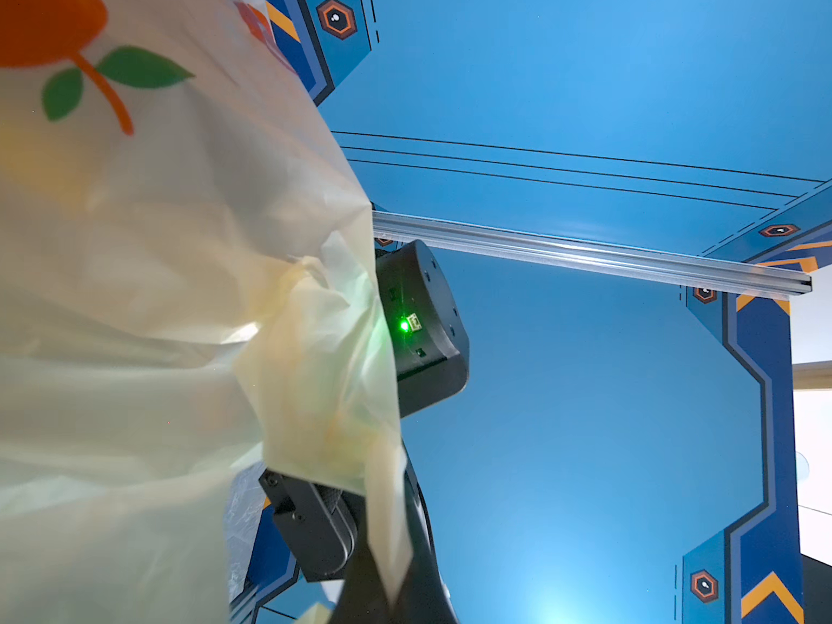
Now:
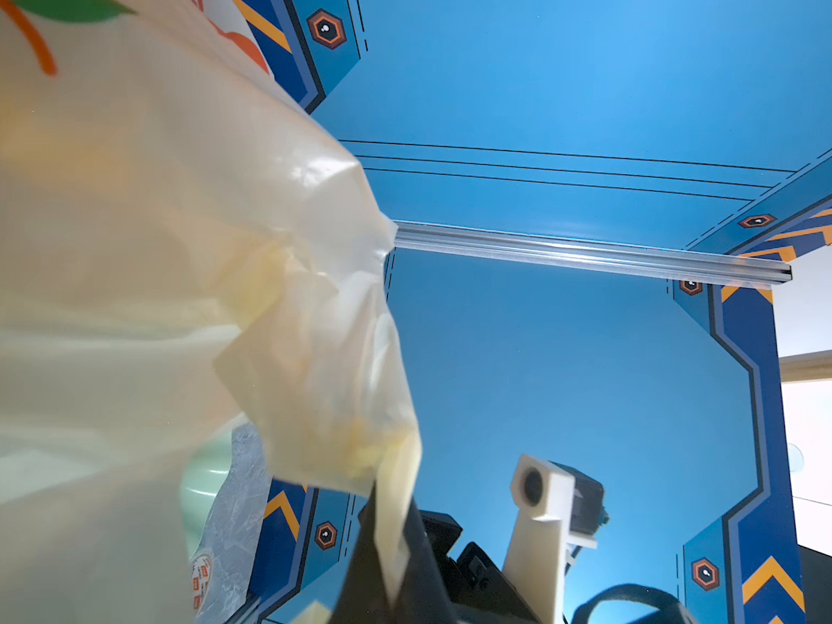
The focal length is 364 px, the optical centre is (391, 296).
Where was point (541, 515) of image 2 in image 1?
moved
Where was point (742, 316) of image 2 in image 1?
[757, 326]
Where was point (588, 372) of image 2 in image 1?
[594, 378]
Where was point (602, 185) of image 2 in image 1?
[618, 188]
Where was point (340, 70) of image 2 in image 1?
[350, 61]
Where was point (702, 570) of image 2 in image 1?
[701, 582]
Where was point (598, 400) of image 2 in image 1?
[603, 407]
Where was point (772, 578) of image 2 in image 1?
[772, 594]
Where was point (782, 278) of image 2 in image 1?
[801, 289]
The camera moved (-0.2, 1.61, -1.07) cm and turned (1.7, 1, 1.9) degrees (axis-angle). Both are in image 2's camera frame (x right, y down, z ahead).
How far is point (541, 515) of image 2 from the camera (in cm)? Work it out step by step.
Match in image 1: it moved, so can't triangulate
Estimated depth: about 22.1 cm
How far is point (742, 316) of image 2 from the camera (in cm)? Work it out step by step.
Match in image 1: (757, 326)
Lens distortion: small
Corrected for the turn = (757, 326) rotated by (-1.7, -1, -1.9) degrees = (746, 324)
Shift in y = 324 - 316 = 8 px, too small to triangulate
Estimated depth: about 73.2 cm
